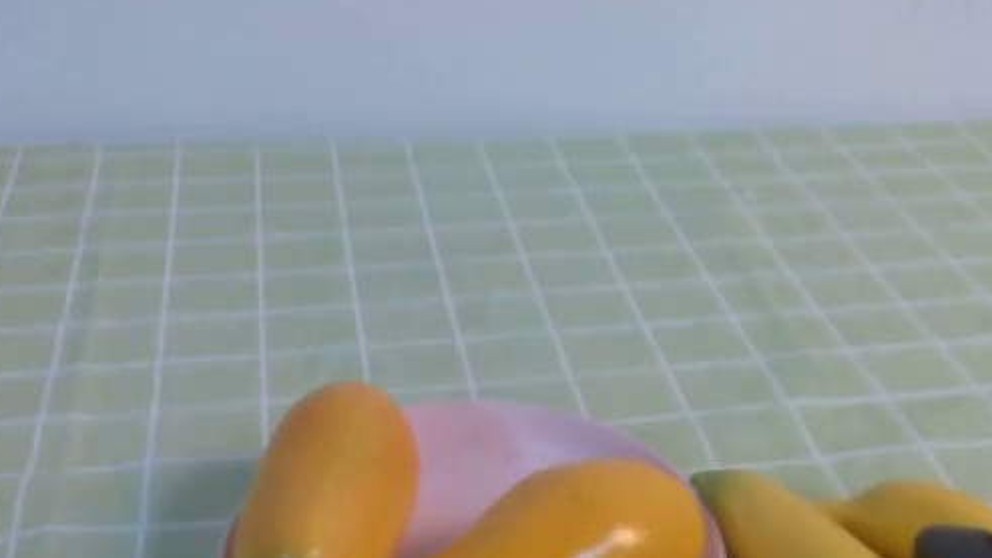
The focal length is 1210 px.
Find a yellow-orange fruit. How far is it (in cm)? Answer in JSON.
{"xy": [328, 510], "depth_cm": 40.9}
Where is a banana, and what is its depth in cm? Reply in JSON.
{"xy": [786, 544], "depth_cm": 44.7}
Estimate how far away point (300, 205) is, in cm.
72.3
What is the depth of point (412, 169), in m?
0.769
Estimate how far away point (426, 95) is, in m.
0.794
